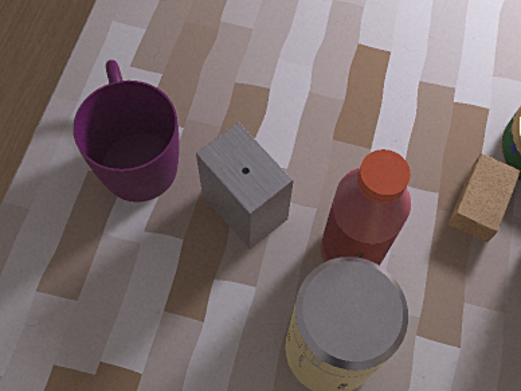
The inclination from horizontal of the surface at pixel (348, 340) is 0°.
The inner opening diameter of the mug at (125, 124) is 7.2 cm.
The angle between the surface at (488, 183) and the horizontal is 0°.
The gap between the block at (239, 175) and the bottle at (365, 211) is 3.1 cm.
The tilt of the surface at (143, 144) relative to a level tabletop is 0°.
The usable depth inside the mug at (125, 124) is 7.0 cm.
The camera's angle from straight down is 23°.
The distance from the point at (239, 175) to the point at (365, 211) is 10.0 cm.
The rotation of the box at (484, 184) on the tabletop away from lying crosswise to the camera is 63°.
